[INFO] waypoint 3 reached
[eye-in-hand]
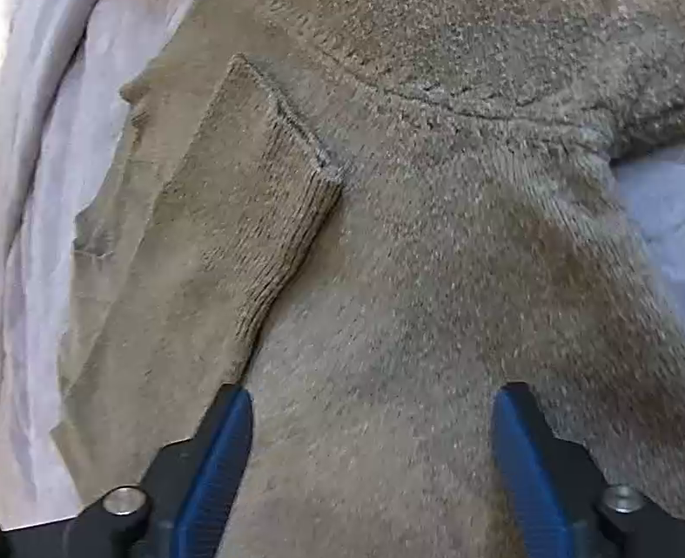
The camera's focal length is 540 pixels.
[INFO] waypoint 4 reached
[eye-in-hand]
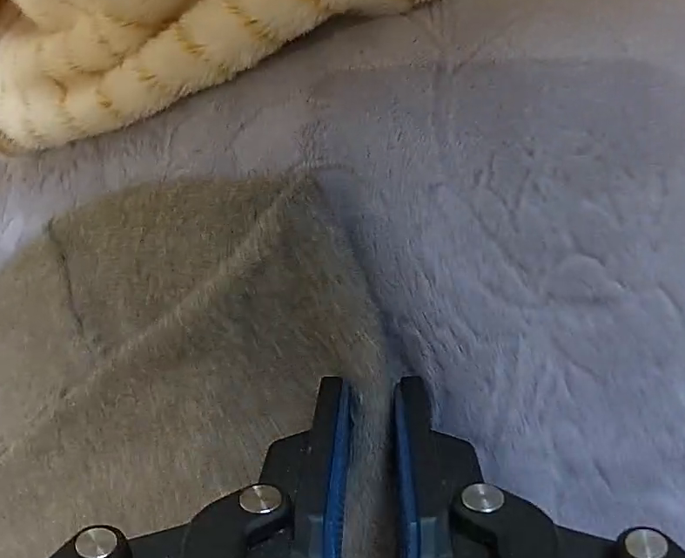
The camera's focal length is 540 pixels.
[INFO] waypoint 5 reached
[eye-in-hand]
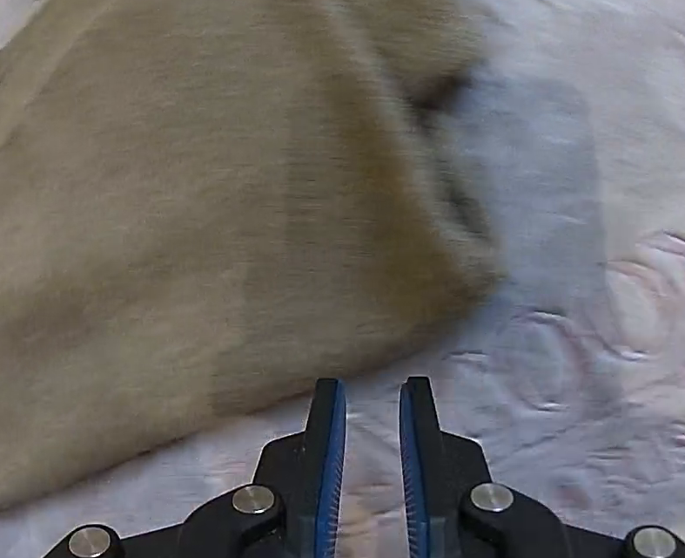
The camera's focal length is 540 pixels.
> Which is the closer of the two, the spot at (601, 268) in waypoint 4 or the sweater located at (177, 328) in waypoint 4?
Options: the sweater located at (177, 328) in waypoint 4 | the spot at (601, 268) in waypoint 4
the spot at (601, 268) in waypoint 4
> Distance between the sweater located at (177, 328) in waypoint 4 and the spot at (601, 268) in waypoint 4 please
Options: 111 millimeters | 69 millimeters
111 millimeters
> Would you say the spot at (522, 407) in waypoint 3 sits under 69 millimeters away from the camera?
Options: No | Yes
No
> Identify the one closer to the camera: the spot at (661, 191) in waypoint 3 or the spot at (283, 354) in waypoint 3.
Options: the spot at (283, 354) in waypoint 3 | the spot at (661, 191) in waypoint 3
the spot at (661, 191) in waypoint 3
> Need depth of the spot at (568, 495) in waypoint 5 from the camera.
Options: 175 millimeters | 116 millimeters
116 millimeters
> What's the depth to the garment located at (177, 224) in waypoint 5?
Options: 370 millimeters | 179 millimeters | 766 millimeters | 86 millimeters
179 millimeters
